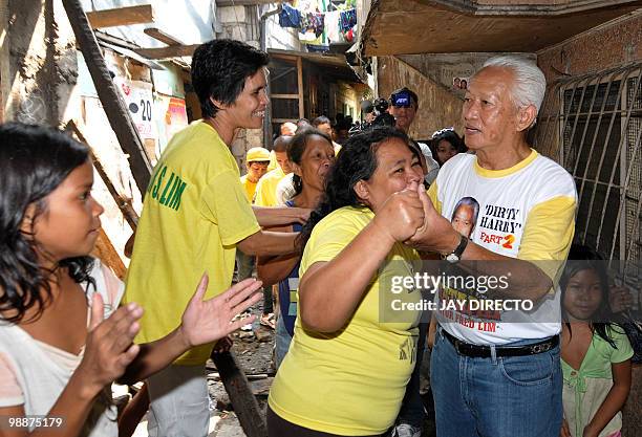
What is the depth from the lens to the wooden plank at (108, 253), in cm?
366.4
